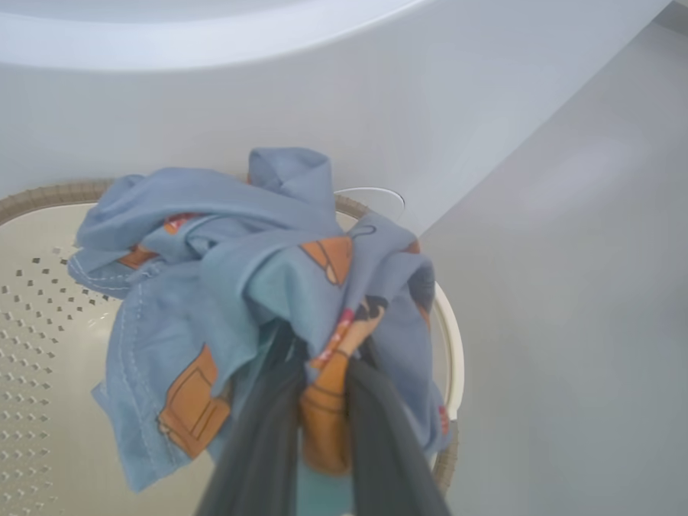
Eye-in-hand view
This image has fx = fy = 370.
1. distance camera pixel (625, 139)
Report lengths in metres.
0.753 metres
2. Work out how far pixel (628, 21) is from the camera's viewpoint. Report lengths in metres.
0.206 metres
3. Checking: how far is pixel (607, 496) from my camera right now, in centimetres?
40.1 centimetres
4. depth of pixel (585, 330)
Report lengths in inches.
19.7 inches
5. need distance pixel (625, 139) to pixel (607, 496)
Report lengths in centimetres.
67.8 centimetres
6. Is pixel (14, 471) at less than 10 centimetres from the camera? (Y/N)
N
